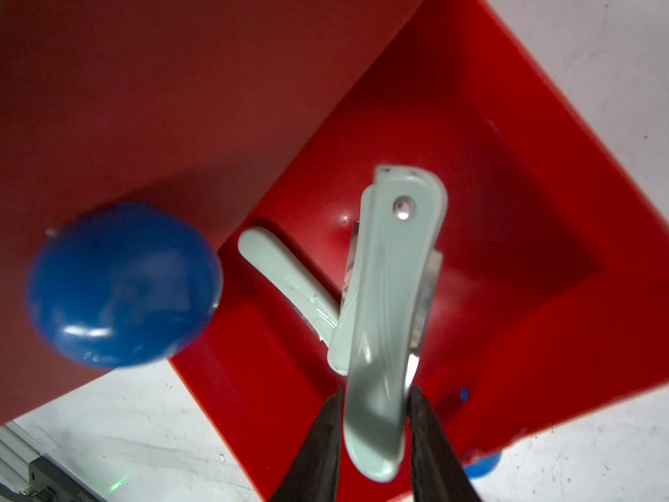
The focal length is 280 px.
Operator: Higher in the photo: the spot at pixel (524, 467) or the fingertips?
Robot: The fingertips
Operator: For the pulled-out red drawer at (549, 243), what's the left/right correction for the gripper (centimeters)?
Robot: 8.0 cm right
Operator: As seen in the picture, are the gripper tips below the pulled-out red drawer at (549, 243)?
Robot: Yep
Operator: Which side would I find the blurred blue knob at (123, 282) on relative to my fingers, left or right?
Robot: Left
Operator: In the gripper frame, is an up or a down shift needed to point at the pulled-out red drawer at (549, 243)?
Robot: Up
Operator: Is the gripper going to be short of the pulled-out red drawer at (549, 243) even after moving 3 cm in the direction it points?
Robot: Yep
